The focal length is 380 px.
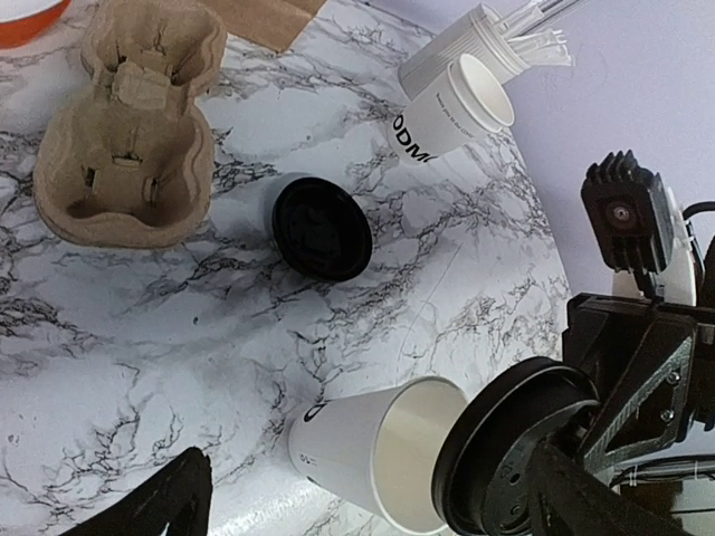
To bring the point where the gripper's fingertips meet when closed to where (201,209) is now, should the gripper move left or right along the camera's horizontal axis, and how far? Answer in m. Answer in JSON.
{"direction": "left", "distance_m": 0.092}

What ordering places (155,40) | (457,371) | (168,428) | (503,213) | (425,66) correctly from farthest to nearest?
(503,213)
(425,66)
(457,371)
(155,40)
(168,428)

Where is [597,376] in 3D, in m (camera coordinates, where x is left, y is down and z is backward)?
(-0.116, 0.050, -0.159)

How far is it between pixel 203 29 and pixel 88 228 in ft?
0.63

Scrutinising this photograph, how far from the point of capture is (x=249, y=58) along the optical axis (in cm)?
31.7

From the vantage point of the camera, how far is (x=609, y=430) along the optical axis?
11.5 centimetres

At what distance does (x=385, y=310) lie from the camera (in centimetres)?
33.8

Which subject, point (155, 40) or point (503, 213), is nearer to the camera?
point (155, 40)

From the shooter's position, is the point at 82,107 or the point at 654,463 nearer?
the point at 82,107

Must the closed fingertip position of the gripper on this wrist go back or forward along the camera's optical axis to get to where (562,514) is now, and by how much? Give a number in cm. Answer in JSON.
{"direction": "back", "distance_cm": 2.2}

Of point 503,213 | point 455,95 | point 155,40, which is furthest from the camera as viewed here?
point 503,213

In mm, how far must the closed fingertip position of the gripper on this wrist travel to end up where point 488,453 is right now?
48

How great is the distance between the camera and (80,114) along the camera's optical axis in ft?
0.54

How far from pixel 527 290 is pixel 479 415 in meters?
0.46

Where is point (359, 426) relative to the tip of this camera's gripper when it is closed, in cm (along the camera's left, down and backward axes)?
(0.4, 2.3, -8.7)

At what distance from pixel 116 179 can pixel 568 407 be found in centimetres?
27.4

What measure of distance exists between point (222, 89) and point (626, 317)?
34.2cm

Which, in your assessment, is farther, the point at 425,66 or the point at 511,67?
the point at 425,66

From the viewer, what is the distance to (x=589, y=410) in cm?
12.0

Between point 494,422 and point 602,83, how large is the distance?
0.77 metres

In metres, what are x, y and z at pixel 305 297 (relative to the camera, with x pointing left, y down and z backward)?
(0.046, 0.017, -0.289)

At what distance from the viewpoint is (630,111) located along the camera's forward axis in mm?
556

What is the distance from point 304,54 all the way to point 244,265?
0.860 ft

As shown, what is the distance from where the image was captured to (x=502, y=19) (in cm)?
34.8

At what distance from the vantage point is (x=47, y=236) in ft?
0.58

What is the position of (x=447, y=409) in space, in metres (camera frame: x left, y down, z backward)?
(-0.049, 0.079, -0.211)

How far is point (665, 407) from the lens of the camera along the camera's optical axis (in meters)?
0.13
